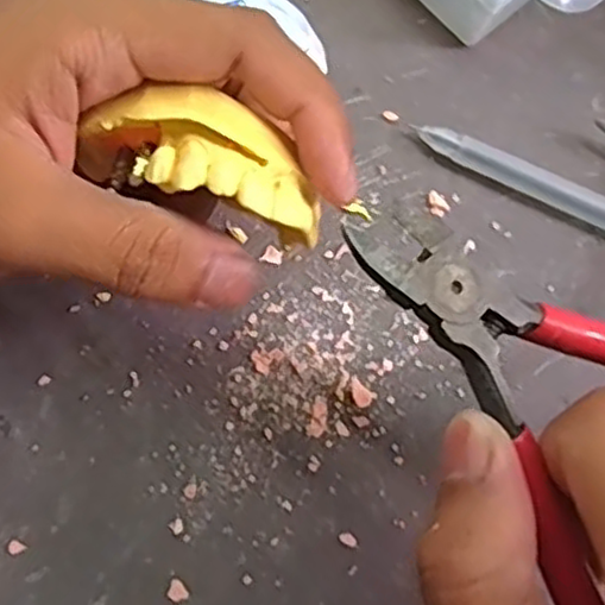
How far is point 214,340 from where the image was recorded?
24.6cm

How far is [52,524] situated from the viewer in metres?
0.234

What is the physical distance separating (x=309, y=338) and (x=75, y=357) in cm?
7.0

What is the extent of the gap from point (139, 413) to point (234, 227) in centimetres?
6.2

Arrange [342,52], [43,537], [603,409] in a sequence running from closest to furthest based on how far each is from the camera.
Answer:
[603,409], [43,537], [342,52]

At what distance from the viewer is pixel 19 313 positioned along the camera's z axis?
0.797 ft

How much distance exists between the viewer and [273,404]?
0.244 meters

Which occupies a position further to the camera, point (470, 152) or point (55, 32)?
point (470, 152)

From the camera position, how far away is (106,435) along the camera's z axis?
0.239m

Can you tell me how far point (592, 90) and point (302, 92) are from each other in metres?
0.137

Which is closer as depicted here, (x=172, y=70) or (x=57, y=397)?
(x=172, y=70)

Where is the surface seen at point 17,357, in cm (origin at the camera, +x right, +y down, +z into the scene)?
(-8.5, 1.6, 24.1)

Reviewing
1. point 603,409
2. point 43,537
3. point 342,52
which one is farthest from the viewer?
point 342,52

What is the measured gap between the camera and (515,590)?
0.158m

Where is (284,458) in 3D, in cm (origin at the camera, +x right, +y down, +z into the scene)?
(-0.6, 4.3, 24.2)

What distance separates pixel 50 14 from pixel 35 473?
0.433ft

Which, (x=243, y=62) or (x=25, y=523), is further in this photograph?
(x=25, y=523)

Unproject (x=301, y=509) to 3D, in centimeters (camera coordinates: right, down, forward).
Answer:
(-0.1, 5.7, 24.0)

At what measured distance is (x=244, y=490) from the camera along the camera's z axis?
240mm

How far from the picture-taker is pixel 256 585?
0.775ft

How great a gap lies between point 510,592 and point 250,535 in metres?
0.096

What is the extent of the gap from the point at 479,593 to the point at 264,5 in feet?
0.576

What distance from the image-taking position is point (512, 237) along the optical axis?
0.847 feet
